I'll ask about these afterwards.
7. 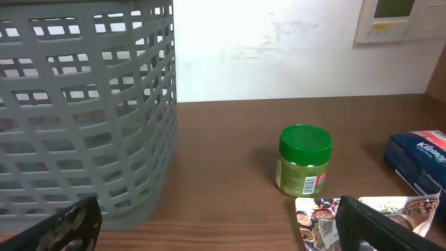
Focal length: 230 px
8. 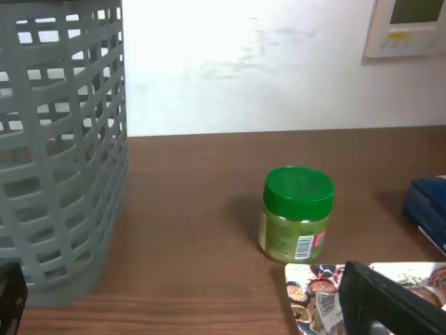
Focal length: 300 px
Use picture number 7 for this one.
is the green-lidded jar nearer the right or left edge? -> Right
